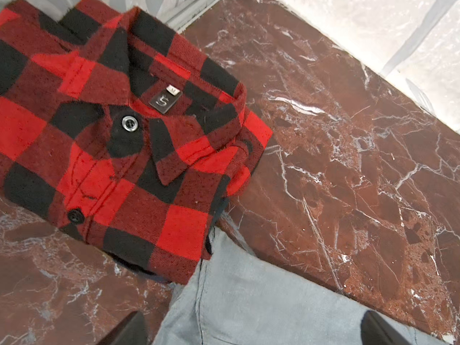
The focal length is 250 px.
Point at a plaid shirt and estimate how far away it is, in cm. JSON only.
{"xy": [26, 117], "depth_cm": 19.9}
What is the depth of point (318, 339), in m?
0.276
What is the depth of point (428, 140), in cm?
46.2
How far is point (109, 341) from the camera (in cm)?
7.7
